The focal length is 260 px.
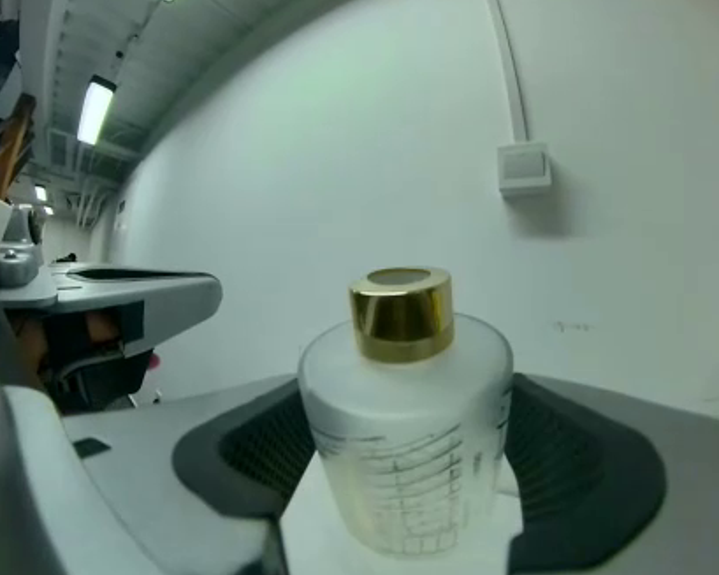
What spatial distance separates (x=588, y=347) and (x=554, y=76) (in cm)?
50.8

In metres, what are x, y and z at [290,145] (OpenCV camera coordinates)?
(-0.224, -0.426, 0.738)

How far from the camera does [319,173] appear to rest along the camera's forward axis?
657mm

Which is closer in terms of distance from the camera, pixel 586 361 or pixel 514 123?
pixel 586 361

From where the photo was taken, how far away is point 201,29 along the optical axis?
109.3 cm

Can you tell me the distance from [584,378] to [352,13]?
1226mm

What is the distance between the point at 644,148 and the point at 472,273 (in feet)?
1.260

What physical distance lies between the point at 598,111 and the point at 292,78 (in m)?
0.959

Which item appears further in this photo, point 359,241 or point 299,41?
point 299,41

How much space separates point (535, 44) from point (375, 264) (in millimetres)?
597

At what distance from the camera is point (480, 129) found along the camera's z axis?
0.413 meters

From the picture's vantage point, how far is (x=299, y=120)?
2.381 ft

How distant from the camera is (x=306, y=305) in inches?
26.09

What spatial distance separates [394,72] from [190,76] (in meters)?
2.031

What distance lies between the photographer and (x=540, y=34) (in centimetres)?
31.9

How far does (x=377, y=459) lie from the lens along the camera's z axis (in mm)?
74

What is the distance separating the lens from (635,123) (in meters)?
0.246

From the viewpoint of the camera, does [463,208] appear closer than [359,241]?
Yes

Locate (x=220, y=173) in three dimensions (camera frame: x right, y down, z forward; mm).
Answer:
(-596, -451, 1003)

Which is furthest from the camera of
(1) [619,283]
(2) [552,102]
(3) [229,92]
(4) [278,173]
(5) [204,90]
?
(5) [204,90]

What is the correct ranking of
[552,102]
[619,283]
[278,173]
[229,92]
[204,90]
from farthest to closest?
[204,90], [229,92], [278,173], [552,102], [619,283]

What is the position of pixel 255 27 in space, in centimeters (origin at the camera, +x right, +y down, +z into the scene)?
(-69.6, -147.7, 109.4)

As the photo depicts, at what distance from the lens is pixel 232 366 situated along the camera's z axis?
86.6 cm
